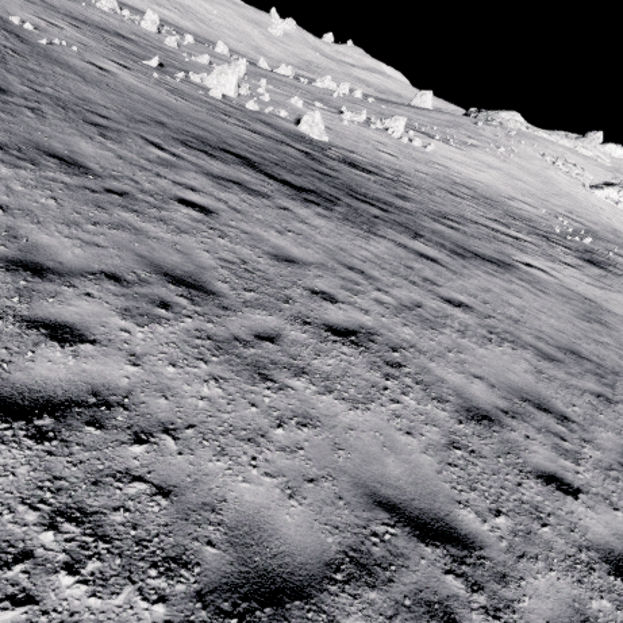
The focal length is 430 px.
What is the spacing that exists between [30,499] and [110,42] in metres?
27.7

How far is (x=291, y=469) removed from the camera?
371cm

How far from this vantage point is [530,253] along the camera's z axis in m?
19.9

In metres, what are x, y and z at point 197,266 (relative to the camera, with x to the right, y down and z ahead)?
(-1.65, -0.63, 6.27)

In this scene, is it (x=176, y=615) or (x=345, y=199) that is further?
(x=345, y=199)

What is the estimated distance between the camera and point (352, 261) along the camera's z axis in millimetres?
9257

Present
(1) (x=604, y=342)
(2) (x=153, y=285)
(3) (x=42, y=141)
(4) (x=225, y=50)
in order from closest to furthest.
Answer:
(2) (x=153, y=285), (3) (x=42, y=141), (1) (x=604, y=342), (4) (x=225, y=50)

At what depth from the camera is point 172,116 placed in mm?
14413

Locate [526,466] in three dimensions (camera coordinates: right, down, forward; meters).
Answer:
(2.60, 1.90, 5.24)

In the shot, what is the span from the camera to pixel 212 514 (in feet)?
10.00

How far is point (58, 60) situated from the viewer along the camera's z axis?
581 inches

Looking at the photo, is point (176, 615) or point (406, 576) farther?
point (406, 576)

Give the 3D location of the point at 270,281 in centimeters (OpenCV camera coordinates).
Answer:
(-65, -45, 682)

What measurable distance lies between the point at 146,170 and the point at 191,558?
8091 millimetres

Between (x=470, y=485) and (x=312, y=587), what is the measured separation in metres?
2.33

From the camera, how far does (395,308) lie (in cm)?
795

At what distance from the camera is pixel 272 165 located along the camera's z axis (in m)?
14.2

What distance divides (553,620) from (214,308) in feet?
15.1

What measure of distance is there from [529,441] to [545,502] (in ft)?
3.68

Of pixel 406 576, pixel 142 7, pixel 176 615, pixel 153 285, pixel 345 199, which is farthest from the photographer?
pixel 142 7

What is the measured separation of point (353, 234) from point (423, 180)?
16778 mm

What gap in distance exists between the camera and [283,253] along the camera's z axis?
8058 millimetres

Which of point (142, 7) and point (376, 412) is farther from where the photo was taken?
point (142, 7)
